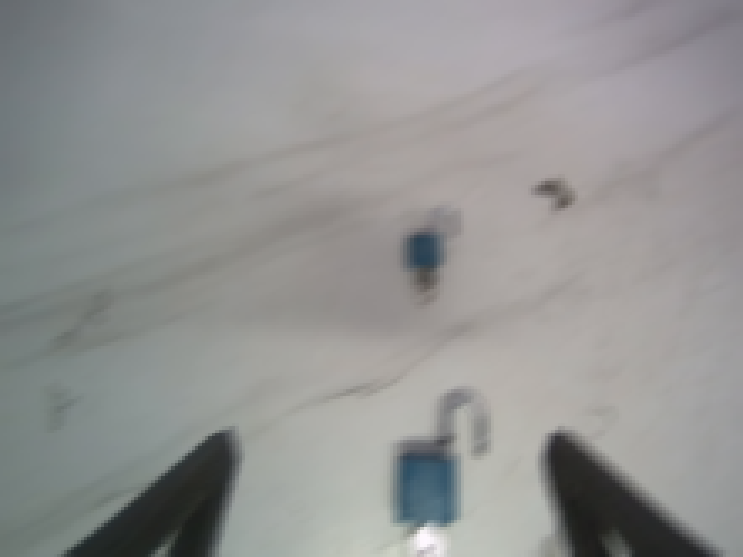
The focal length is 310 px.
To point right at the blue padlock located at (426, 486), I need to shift 0.024 meters to the right and 0.116 meters down.
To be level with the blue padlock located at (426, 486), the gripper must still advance 0.061 meters.
